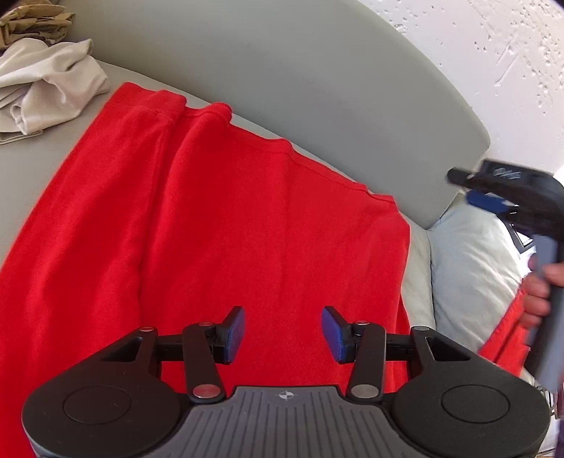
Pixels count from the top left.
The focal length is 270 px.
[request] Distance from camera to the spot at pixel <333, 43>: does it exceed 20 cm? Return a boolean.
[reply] true
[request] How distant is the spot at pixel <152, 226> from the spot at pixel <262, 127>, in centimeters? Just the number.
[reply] 24.1
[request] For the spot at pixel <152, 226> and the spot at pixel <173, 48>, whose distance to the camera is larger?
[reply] spot at pixel <173, 48>
